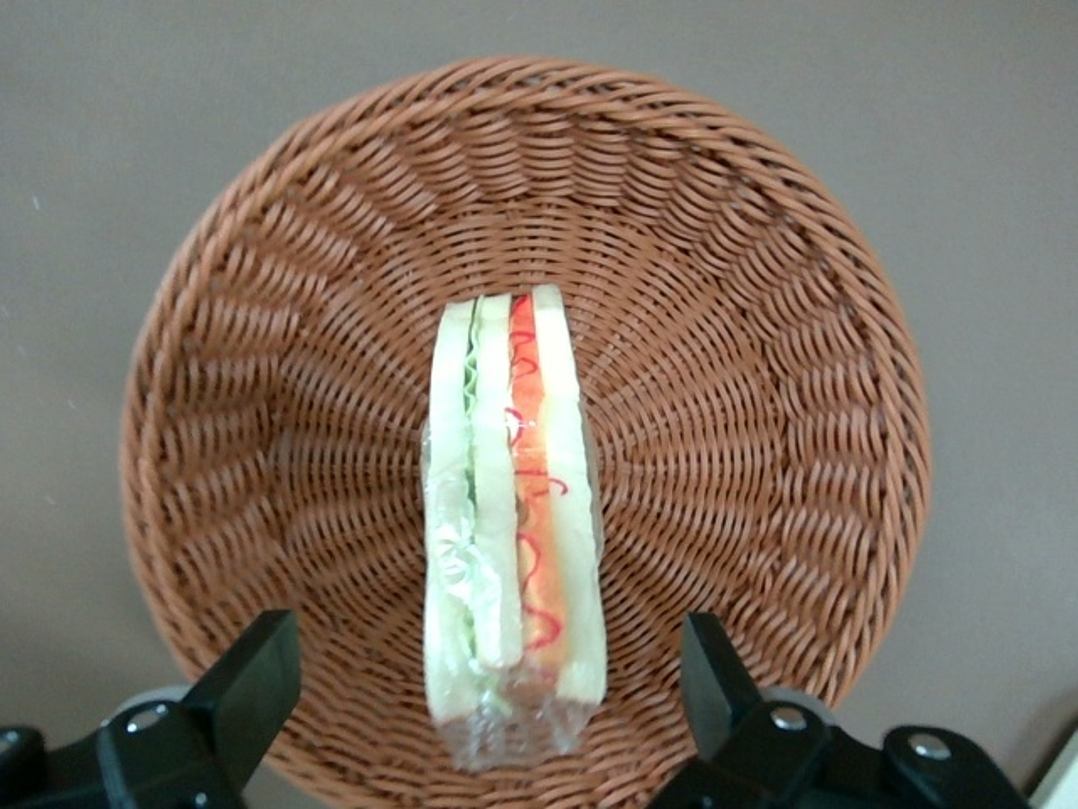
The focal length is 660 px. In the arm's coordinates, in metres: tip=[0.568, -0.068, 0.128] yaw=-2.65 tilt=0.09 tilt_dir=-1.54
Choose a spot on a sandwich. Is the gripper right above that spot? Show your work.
Sandwich: pixel (511, 531)
Spot straight below the gripper: (496, 605)
Error right in the image: about 0.004 m
Error up in the image: about 0.017 m
Image right, in the arm's axes = (cos(yaw), sin(yaw)) = (cos(-2.65), sin(-2.65)) = (-0.882, -0.472)
Image up, in the arm's axes = (-sin(yaw), cos(yaw)) = (0.472, -0.882)
Move = error right * image right + error up * image up = 0.004 * (-0.882, -0.472) + 0.017 * (0.472, -0.882) = (0.004, -0.017) m
Target = tip + move = (0.568, -0.068) + (0.004, -0.017) = (0.572, -0.085) m
Length of the move = sqrt(0.004^2 + (-0.017)^2) = 0.017 m
Lined up (within 0.02 m)? 0.017 < 0.02, so yes
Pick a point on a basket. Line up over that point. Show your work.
Basket: pixel (741, 337)
Spot straight below the gripper: (496, 605)
Error right in the image: about 0.103 m
Error up in the image: about 0.073 m
Image right, in the arm's axes = (cos(yaw), sin(yaw)) = (cos(-2.65), sin(-2.65)) = (-0.882, -0.472)
Image up, in the arm's axes = (-sin(yaw), cos(yaw)) = (0.472, -0.882)
Move = error right * image right + error up * image up = 0.103 * (-0.882, -0.472) + 0.073 * (0.472, -0.882) = (-0.056, -0.113) m
Target = tip + move = (0.568, -0.068) + (-0.056, -0.113) = (0.512, -0.181) m
Length of the move = sqrt((-0.056)^2 + (-0.113)^2) = 0.126 m
Lined up before moving (within 0.02 m)? 0.126 >= 0.02, so no
